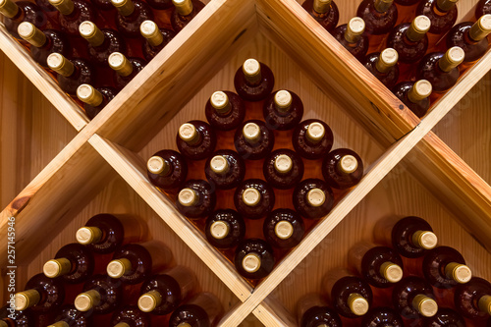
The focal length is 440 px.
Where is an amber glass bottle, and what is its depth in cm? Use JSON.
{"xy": [410, 39], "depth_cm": 74.1}
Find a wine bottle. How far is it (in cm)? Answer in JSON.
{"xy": [138, 261], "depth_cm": 81.4}
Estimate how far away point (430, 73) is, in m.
0.753
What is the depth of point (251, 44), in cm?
93.9
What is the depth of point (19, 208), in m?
0.753
